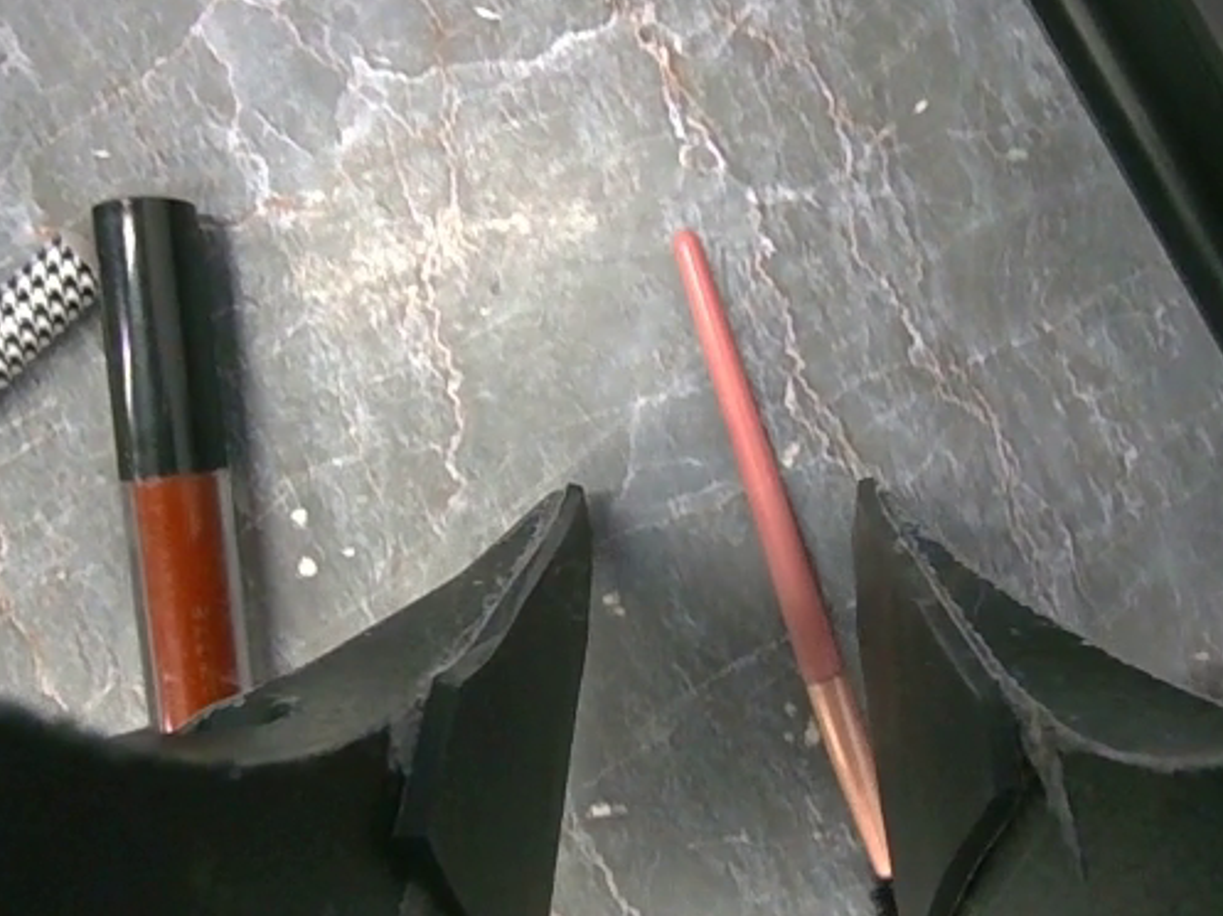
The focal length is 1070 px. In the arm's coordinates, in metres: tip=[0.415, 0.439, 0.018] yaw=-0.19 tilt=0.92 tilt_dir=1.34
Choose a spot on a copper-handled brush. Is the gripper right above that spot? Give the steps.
Copper-handled brush: at (842, 735)
Where the gripper would land: (720, 509)
Gap right in the image ~ 0.017 m
Gap up in the image ~ -0.032 m
Image right, in the arm's axes = (cos(yaw), sin(yaw)) = (cos(-0.19), sin(-0.19)) = (0.982, -0.189)
Image up, in the arm's axes = (-sin(yaw), cos(yaw)) = (0.189, 0.982)
Move = gap right * image right + gap up * image up = 0.017 * (0.982, -0.189) + (-0.032) * (0.189, 0.982) = (0.011, -0.035) m
Target = tip + move = (0.415, 0.439) + (0.011, -0.035) = (0.426, 0.404) m
Distance to move = sqrt(0.011**2 + (-0.035)**2) = 0.037 m
Lined up (within 0.02 m)? 0.037 >= 0.02, so no
